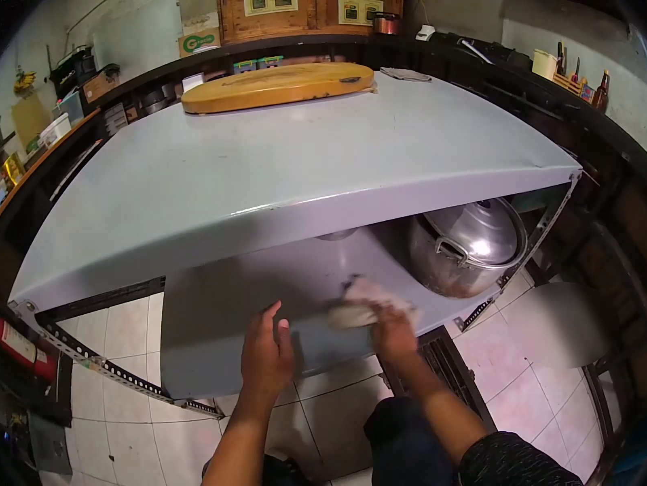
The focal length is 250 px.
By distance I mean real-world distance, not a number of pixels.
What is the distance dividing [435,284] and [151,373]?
3.415 ft

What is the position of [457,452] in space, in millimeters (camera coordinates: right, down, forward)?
(217, 335, 247)

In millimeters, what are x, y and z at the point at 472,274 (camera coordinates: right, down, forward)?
(346, 71, 497)

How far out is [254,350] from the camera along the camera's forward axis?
31.8 centimetres

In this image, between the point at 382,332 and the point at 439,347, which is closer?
the point at 382,332

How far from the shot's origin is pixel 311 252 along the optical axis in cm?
69.2

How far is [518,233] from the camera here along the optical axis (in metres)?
0.464

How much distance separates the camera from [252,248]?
0.189m

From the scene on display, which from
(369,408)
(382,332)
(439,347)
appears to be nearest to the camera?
(382,332)

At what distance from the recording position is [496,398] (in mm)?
600

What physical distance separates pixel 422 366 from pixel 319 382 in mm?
426

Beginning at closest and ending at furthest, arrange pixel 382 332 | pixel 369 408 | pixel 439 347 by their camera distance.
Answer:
1. pixel 382 332
2. pixel 369 408
3. pixel 439 347

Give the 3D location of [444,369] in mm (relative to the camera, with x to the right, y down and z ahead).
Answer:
(438, 454, 735)

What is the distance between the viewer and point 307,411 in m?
0.648

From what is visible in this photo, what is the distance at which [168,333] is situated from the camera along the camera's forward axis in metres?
0.529

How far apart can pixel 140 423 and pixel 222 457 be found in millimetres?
723

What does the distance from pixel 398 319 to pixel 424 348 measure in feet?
1.341

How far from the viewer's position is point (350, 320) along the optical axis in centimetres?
51.8

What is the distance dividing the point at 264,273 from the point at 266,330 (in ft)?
1.025

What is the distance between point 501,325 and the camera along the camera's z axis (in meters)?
0.786

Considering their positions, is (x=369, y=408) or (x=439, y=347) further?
(x=439, y=347)

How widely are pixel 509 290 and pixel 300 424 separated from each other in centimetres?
100.4
